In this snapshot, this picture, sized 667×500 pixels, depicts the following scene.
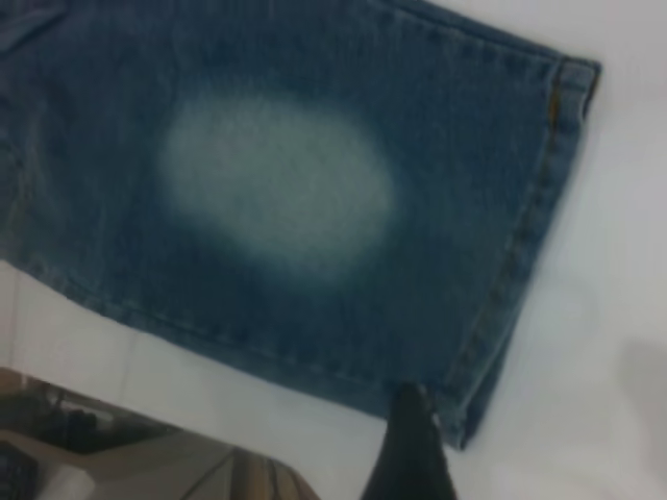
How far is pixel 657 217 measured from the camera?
0.946ft

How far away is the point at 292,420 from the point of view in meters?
0.374

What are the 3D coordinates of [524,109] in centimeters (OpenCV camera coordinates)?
(9.9, -7.3, 32.1)

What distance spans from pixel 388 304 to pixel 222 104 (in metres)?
0.178

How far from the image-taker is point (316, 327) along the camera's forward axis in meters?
0.368

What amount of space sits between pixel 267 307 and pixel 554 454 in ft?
0.586

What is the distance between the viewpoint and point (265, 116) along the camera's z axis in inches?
15.79

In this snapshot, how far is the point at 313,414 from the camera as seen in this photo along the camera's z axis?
36.7cm

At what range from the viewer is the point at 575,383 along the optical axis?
0.303m

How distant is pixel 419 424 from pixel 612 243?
0.747 feet

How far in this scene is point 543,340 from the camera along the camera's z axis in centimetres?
31.1

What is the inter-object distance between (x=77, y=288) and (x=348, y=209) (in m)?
0.240

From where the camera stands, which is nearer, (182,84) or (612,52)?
(612,52)

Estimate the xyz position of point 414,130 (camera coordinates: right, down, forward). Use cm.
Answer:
(4.7, -6.8, 34.7)

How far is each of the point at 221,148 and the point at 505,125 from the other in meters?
0.186

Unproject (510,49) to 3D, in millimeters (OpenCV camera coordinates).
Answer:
(93, -105, 326)

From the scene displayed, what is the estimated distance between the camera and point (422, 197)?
341mm

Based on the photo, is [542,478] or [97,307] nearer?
[542,478]

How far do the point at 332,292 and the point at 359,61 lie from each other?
0.439 ft

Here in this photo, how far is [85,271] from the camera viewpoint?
1.578 ft
